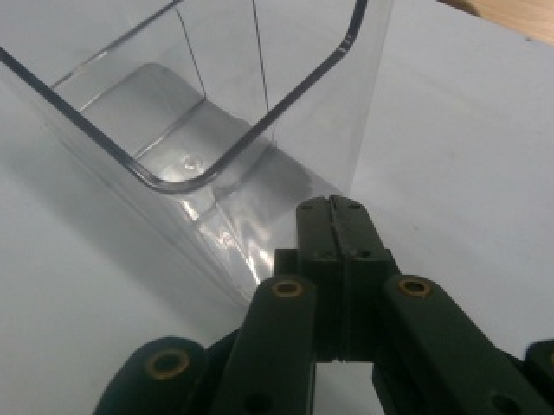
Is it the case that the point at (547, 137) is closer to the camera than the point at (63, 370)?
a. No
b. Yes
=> a. No
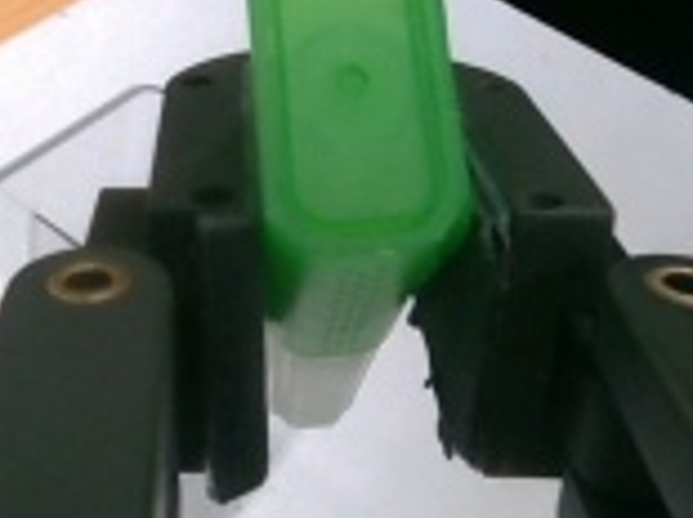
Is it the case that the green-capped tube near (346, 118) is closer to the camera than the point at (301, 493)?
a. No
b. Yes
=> b. Yes
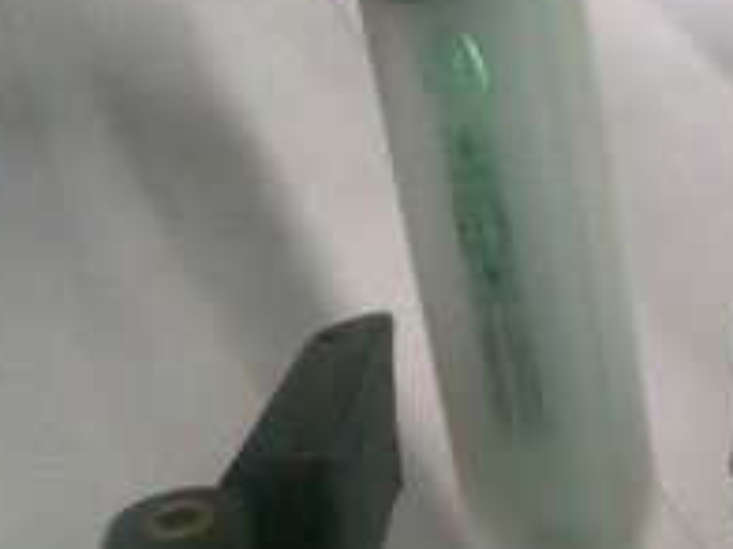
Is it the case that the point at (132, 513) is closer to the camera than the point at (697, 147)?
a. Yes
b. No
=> a. Yes
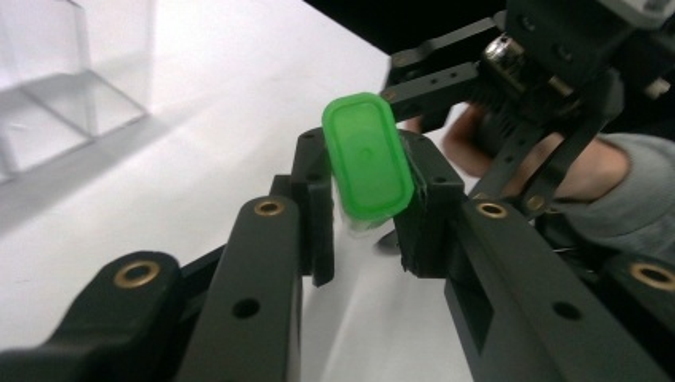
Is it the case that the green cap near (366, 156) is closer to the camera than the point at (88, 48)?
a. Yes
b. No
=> a. Yes
